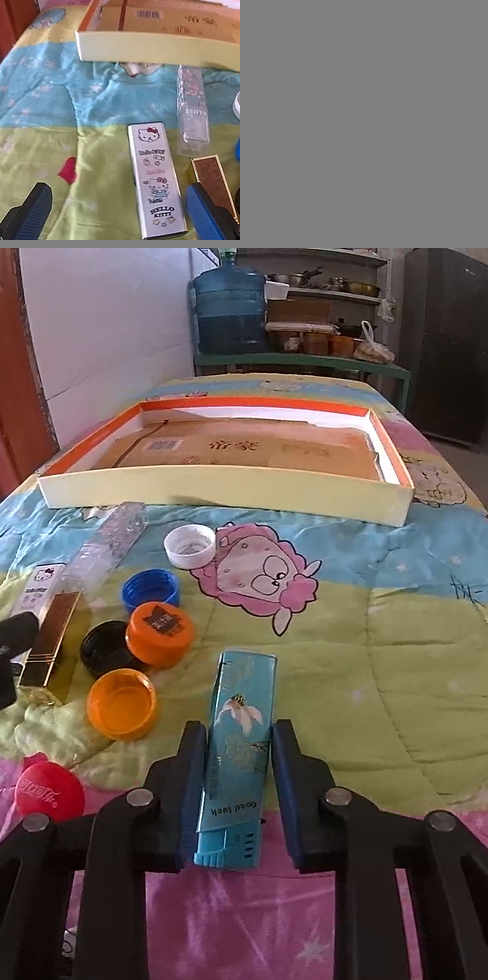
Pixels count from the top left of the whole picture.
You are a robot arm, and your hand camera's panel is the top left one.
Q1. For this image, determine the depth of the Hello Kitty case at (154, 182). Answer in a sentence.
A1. Its depth is about 4.9in.

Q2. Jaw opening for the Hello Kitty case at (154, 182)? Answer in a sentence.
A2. That'd be about 1.0in.

